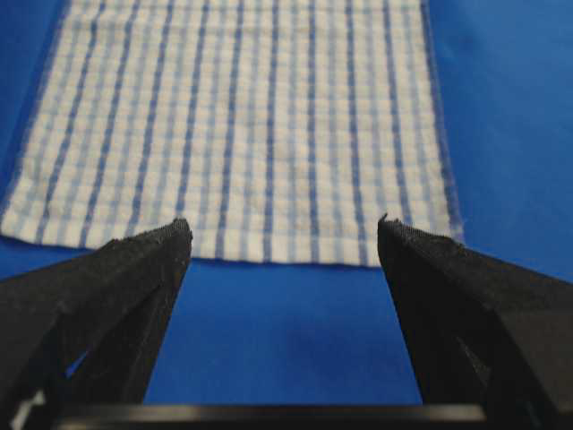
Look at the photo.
Q: Relative to the camera, is the spot at (x=564, y=63) farther off than the spot at (x=329, y=321)?
A: yes
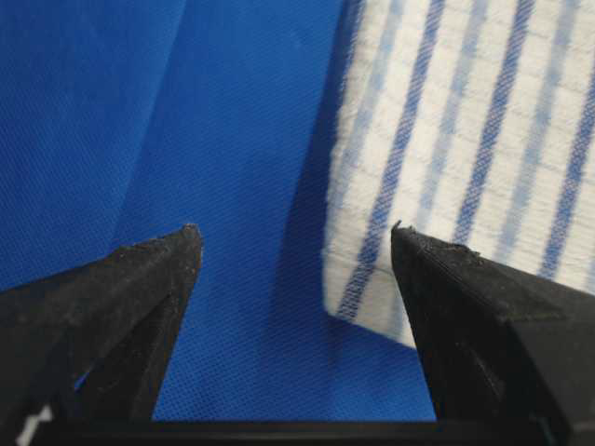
Q: Relative to the camera, is the spot at (x=51, y=249) farther off than the spot at (x=61, y=307)?
A: yes
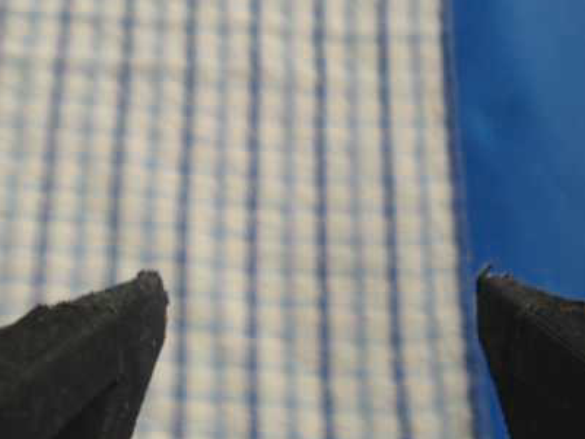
Q: Relative to the camera, is the spot at (x=91, y=266) farther off than the spot at (x=530, y=347)?
A: yes
